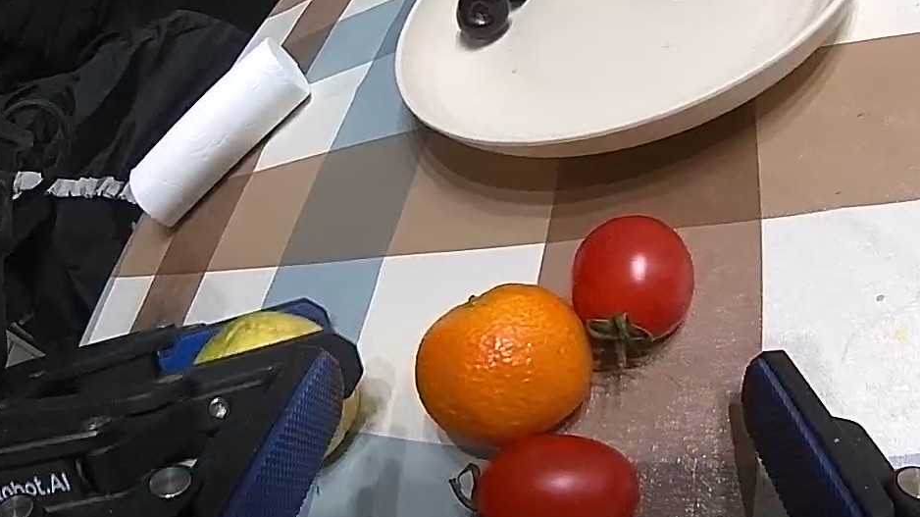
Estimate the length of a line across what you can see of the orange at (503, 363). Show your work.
Physical size ≈ 4.4 cm
Opposite edges: (419, 392), (587, 336)
Apparent size = sqrt((587 - 419)^2 + (392 - 336)^2) = 177 px
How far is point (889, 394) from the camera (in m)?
0.122
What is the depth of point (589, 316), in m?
0.147
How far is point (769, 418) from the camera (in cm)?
10.2
